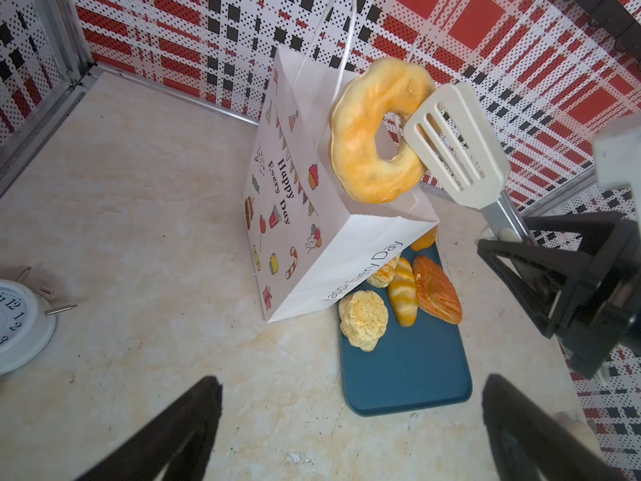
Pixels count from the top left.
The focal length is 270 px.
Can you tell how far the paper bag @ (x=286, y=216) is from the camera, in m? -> I'd say 0.315 metres.
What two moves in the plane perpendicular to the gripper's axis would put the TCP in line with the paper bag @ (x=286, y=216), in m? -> It's 0.073 metres to the left and 0.033 metres down in the gripper's frame.
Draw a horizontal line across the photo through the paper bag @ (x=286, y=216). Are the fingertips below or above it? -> In the photo, the fingertips are below the paper bag @ (x=286, y=216).
